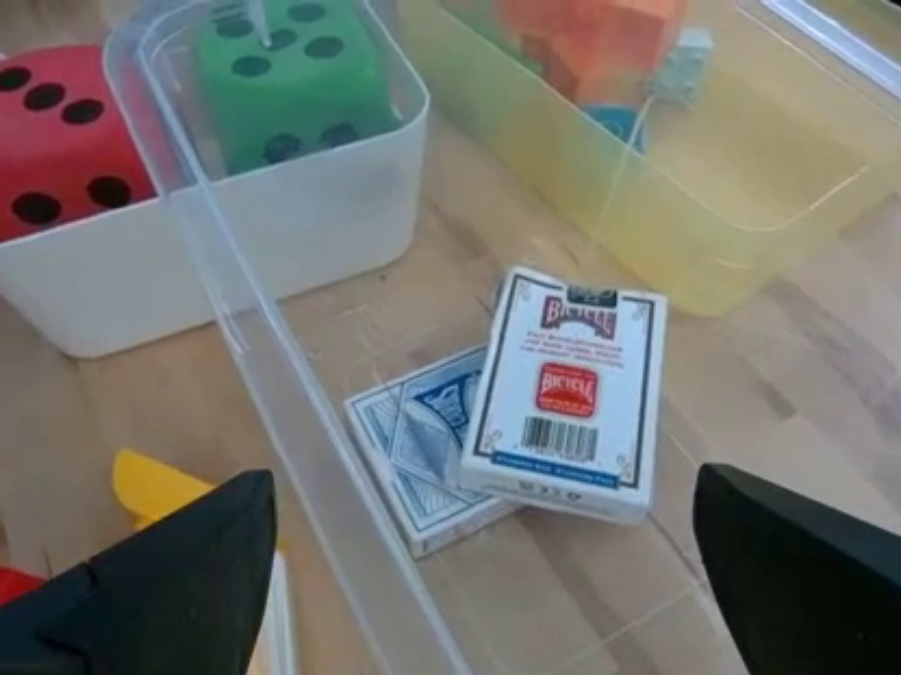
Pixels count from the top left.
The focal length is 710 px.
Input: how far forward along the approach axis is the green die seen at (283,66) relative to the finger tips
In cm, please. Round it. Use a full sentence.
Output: Measured along the approach axis, the fingertips are short of the green die seen at (283,66) by 23 cm.
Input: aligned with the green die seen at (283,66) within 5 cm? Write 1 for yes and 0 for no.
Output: 0
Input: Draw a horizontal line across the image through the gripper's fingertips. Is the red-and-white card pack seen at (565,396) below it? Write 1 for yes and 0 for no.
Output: 0.
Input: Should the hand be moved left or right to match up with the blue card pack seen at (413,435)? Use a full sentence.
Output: In the photo, the blue card pack seen at (413,435) is found to the left of the gripper.
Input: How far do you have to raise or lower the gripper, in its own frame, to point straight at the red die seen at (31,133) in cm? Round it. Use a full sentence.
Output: In the gripper frame, the vertical correction needed to align with the red die seen at (31,133) is 5 cm up.
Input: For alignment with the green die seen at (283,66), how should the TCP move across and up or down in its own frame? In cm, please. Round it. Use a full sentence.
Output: Aligning the claw with the green die seen at (283,66) in the tool frame takes 8 cm to the left and 8 cm up.
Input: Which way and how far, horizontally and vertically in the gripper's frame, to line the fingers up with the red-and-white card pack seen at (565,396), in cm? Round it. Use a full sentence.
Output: To line the gripper up with the red-and-white card pack seen at (565,396) in its own frame, it should move 4 cm to the right and 4 cm down.
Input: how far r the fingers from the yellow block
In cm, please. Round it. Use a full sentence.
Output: The distance from the fingertips to the yellow block is 18 cm.
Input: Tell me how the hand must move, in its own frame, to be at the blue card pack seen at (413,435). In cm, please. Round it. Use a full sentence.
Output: The TCP reaches the blue card pack seen at (413,435) after a tool-frame translation of 2 cm to the left, 6 cm down and 15 cm forward.
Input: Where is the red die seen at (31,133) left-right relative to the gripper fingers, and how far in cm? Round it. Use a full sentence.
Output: The side-to-side move that centers the gripper on the red die seen at (31,133) is 17 cm to the left.
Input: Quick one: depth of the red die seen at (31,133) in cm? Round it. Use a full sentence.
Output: The distance from the camera to the red die seen at (31,133) is 28 cm.
